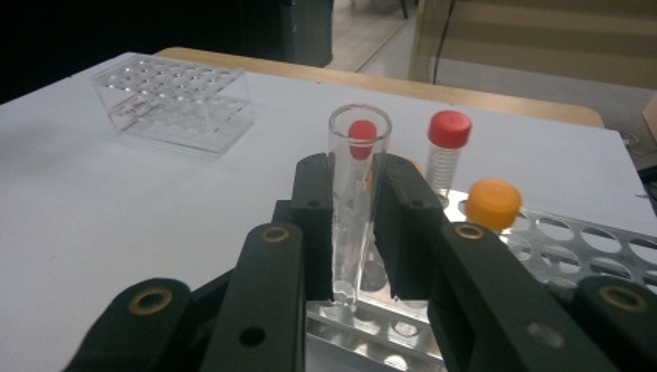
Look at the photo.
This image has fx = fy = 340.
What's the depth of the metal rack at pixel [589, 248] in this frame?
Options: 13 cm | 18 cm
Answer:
18 cm
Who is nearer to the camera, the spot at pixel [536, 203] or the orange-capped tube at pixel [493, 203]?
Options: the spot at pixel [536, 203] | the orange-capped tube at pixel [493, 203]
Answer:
the orange-capped tube at pixel [493, 203]
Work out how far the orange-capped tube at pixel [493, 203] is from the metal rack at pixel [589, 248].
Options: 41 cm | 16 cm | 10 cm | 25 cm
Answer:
10 cm
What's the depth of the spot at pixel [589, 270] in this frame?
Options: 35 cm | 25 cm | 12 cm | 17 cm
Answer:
17 cm
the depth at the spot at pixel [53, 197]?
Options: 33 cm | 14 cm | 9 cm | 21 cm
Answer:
33 cm
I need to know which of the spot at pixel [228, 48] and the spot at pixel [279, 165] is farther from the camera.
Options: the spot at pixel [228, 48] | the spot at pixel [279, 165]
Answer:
the spot at pixel [228, 48]
